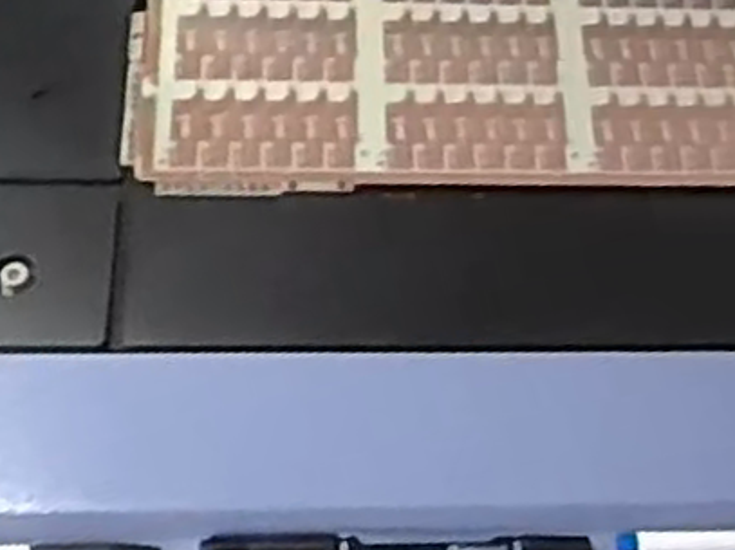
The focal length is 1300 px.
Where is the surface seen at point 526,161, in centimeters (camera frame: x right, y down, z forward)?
(6.7, -4.8, 54.5)

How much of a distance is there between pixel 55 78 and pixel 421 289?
0.591 ft

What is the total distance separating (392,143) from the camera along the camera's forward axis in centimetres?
54.7

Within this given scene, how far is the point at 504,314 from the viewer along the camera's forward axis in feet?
1.710

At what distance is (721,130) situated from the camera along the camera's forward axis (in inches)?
21.93

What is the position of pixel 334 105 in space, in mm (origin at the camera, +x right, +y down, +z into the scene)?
(-14, -73, 555)

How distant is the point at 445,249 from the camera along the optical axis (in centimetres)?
52.8

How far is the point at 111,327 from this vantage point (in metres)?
0.510

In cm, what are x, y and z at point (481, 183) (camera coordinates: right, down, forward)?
(4.8, -3.9, 54.2)

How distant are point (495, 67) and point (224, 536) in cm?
23.4

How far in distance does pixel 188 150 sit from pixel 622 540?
23.4 centimetres

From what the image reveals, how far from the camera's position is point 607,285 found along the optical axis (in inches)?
20.61

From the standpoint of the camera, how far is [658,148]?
1.802ft

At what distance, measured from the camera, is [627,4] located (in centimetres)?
58.6

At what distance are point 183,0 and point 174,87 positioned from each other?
0.046 meters

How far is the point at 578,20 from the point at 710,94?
6.8 cm

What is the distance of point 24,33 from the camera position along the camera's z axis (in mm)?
566
